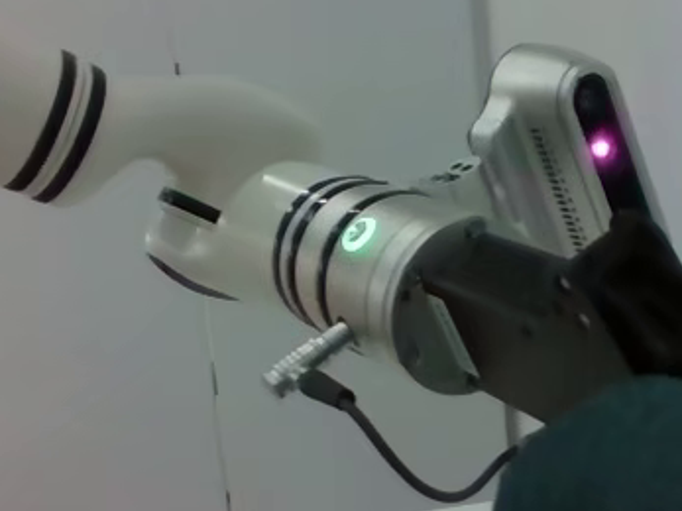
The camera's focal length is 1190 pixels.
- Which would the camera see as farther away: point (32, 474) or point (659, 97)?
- Point (32, 474).
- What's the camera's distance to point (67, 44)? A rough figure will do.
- About 1.5 m.
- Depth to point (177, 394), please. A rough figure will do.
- About 1.5 m.
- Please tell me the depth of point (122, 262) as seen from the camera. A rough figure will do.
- About 1.5 m.
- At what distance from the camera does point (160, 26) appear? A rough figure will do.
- About 1.5 m.
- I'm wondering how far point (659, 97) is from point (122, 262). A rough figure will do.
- About 0.7 m.
